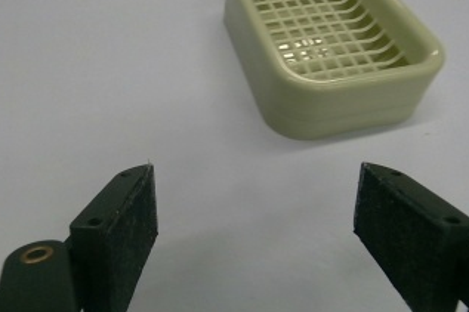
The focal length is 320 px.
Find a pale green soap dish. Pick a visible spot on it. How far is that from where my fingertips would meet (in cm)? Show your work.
Where the fingertips would meet: pixel (250, 188), depth ~ 11.4 cm
Pale green soap dish: pixel (339, 53), depth ~ 17.4 cm
Forward = object depth - fingertip depth = 17.4 - 11.4 = 6.0 cm
Right of the fingertips ~ 5.3 cm
Down from the fingertips ~ -6.9 cm
Total distance = sqrt(forward**2 + right**2 + down**2) = sqrt(6.0**2 + 5.3**2 + (-6.9)**2) = 10.6 cm
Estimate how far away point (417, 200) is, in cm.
7.5
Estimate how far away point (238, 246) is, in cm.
12.9
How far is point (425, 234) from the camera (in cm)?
7.0
